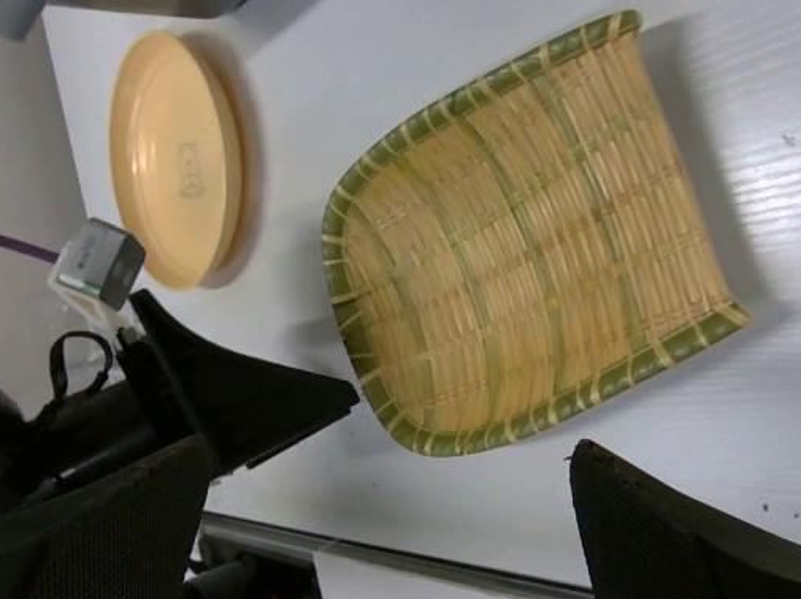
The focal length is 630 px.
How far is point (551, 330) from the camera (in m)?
0.295
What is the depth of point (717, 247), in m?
0.249
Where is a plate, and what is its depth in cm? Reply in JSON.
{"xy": [173, 135], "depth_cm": 51.5}
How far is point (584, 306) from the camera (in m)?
0.277
